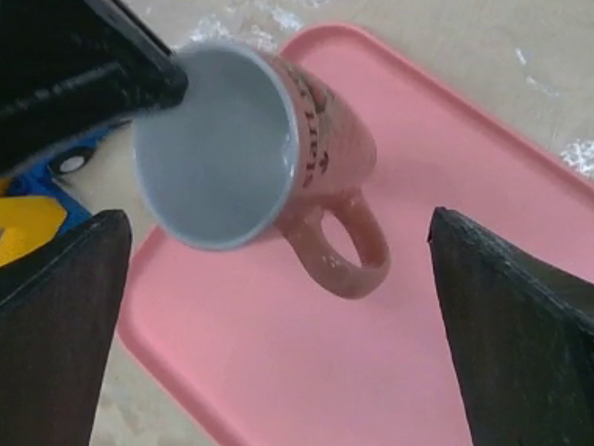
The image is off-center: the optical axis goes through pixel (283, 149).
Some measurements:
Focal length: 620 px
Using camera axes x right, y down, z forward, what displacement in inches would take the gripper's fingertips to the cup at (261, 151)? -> (-0.2, -0.7, 3.0)
